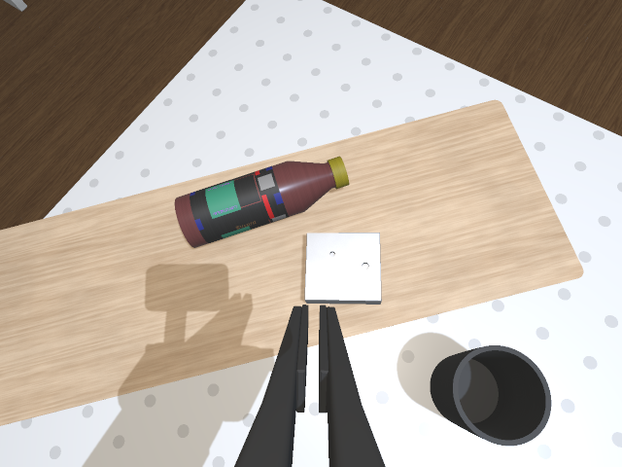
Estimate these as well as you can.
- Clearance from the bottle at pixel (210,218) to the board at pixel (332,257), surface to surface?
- approx. 2.1 cm
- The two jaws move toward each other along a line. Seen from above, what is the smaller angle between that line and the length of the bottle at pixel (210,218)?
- approx. 19 deg
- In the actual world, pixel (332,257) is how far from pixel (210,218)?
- approx. 12.0 cm
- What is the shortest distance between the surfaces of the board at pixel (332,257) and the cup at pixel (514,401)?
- approx. 7.1 cm
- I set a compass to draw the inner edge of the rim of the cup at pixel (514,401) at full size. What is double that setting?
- approx. 5.4 cm
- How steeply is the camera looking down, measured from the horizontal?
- approx. 70 deg
